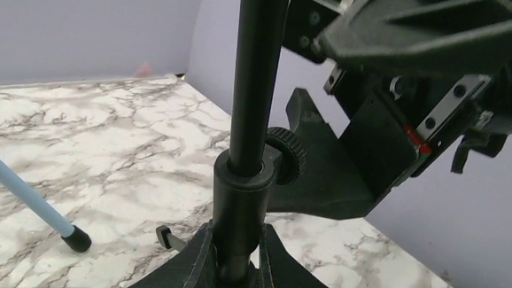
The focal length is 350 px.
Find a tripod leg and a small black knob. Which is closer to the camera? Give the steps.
Tripod leg: pixel (73, 236), depth ≈ 33.4 cm
Small black knob: pixel (280, 138), depth ≈ 12.1 cm
Compare the depths: 12.1 < 33.4
Closer to the camera: small black knob
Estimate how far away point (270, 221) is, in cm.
48.7
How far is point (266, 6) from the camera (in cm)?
7.0
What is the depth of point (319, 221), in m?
0.524
